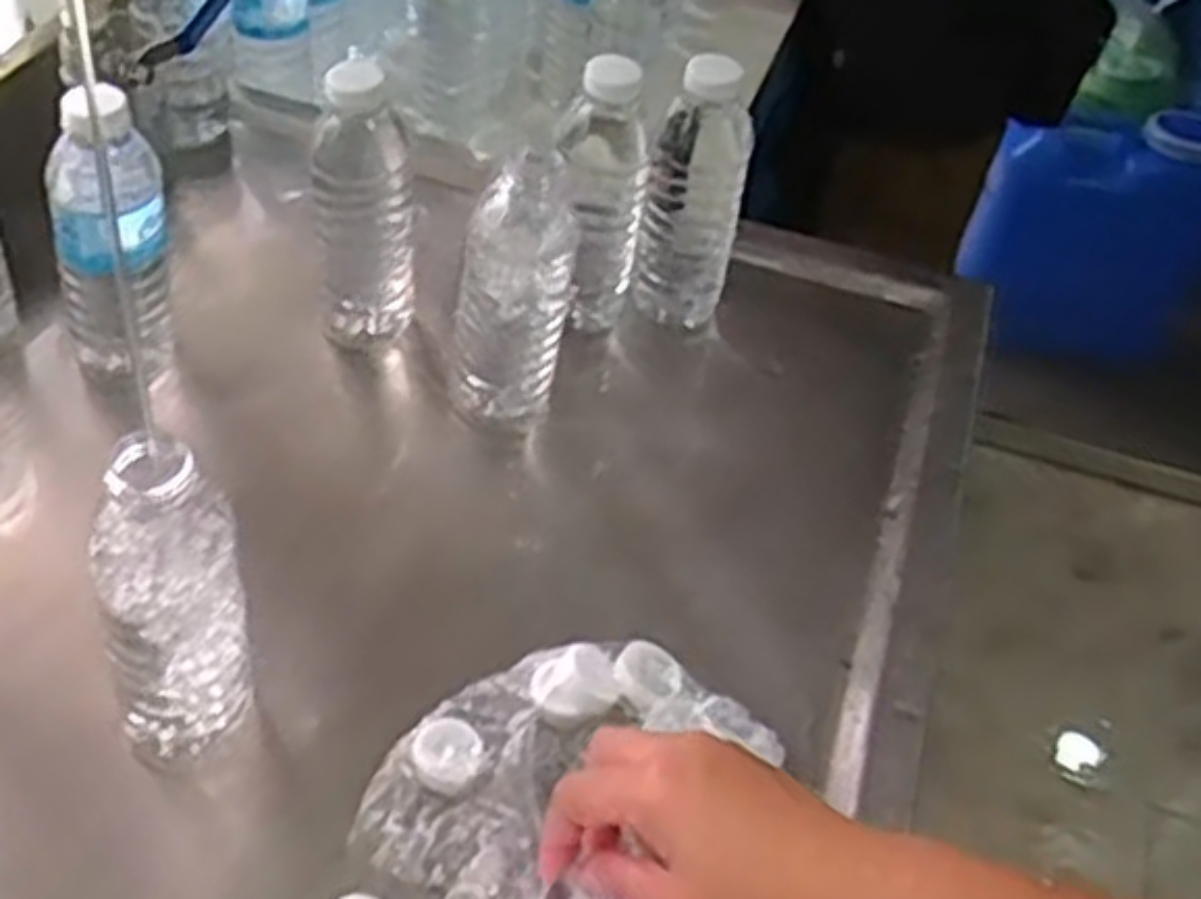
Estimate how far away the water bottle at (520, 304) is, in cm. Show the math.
Edges: (538, 146), (497, 427)
Physical size ≈ 15.3 cm
Size in pixels = sqrt((538 - 497)^2 + (427 - 146)^2) = 284 px
Focal length ≈ 1290 px
Depth = focal length * physical size / size in pixels = 1290 * 15.3 / 284 = 69.5 cm
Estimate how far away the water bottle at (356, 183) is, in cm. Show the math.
Edges: (358, 53), (366, 348)
Physical size ≈ 16.7 cm
Size in pixels = sqrt((366 - 358)^2 + (348 - 53)^2) = 295 px
Depth = focal length * physical size / size in pixels = 1290 * 16.7 / 295 = 73.0 cm
